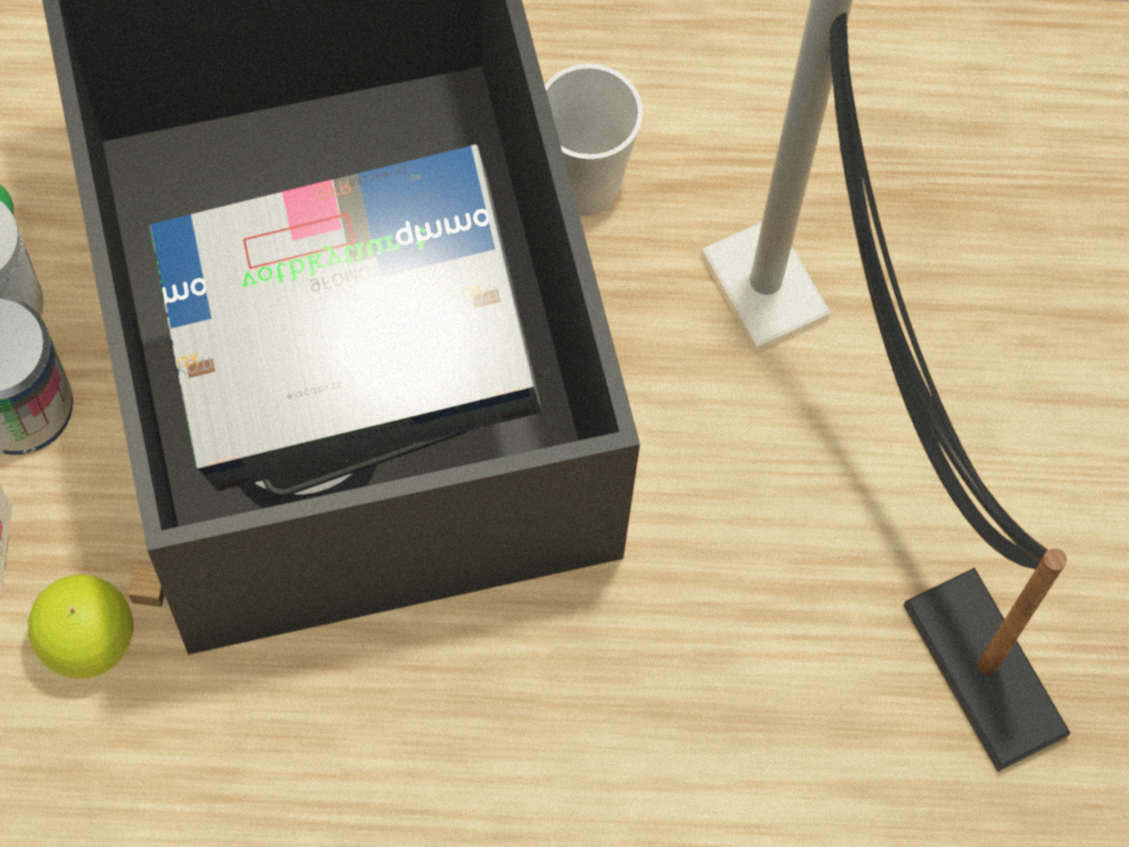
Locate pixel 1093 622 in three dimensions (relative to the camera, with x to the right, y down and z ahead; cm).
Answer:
(35.8, 13.5, 176.6)

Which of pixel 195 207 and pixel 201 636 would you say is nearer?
pixel 201 636

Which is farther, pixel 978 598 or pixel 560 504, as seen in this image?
pixel 978 598

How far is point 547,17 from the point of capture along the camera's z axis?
6.317ft

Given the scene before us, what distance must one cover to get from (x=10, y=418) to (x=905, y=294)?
627mm

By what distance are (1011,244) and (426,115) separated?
16.98 inches

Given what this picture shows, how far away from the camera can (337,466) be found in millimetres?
1717

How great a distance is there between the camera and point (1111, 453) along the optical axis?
1811 millimetres

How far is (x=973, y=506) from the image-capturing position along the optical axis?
1.633 m

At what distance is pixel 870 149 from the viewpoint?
1.892 meters

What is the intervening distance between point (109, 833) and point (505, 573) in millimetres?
309

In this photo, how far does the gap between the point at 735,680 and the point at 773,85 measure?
1.485 ft

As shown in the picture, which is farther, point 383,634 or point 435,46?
point 435,46

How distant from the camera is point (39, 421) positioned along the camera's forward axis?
1.749 metres

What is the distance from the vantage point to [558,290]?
1.730 metres

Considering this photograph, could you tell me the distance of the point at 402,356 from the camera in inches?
63.81

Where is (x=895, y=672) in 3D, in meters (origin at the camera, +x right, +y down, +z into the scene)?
(0.222, 0.167, 1.750)
